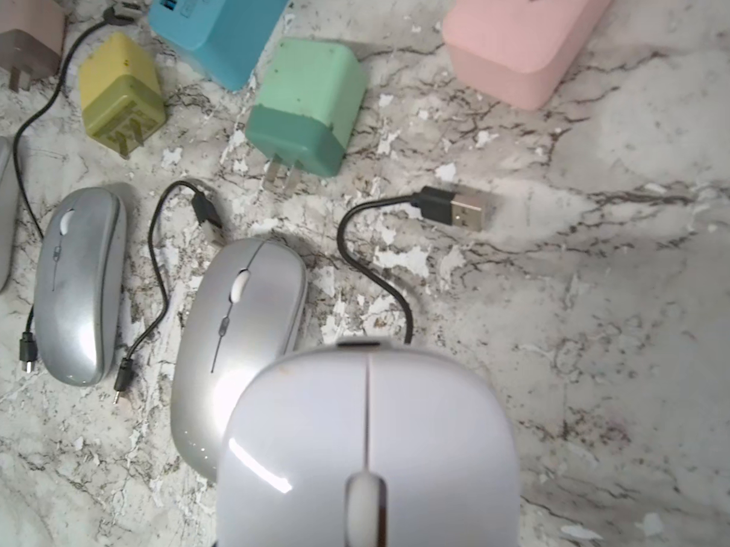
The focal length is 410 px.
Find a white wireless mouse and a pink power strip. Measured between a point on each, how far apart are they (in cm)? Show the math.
White wireless mouse: at (369, 490), depth ≈ 6.7 cm
Pink power strip: at (522, 21), depth ≈ 13.7 cm
Gap in the image plane ≈ 13.4 cm
Depth gap = 13.7 - 6.7 = 7.0 cm
Distance = sqrt(gap in the image plane^2 + depth gap^2) = sqrt(13.4^2 + 7.0^2) = 15.1 cm
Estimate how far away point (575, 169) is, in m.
0.15
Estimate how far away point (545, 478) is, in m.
0.15
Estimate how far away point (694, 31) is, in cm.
14.0
